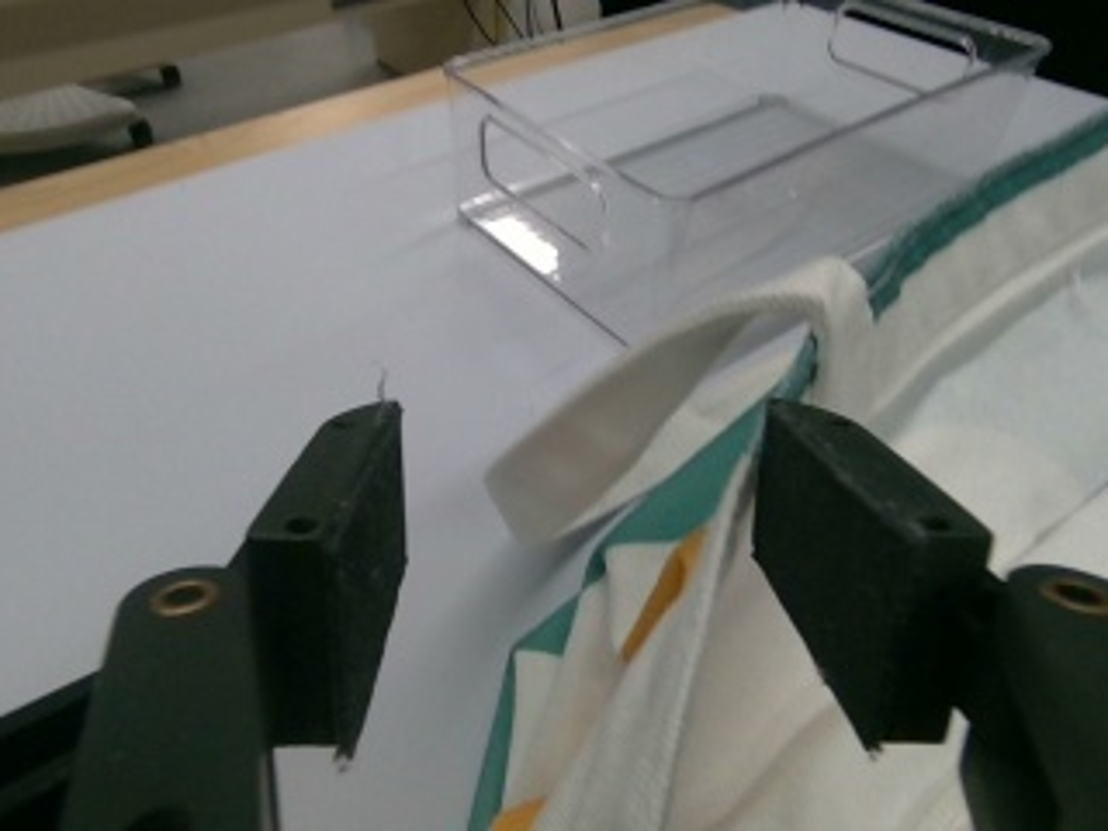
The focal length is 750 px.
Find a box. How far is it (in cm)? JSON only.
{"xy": [701, 143], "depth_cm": 45.2}
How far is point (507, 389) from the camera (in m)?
0.304
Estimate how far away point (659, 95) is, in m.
0.503
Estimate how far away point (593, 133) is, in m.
0.464
